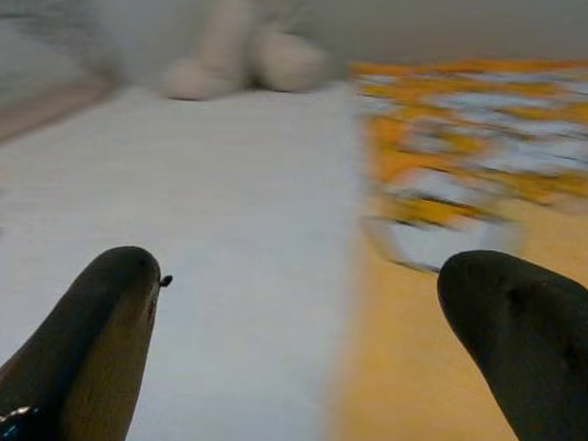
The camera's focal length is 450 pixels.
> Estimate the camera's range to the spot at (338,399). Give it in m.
~0.314 m
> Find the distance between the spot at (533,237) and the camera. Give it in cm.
~43.8 cm
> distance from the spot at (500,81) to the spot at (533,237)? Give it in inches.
~29.8 in
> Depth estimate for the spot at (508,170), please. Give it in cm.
~58.3 cm
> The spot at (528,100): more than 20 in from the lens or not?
yes
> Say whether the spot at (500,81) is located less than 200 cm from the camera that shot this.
yes
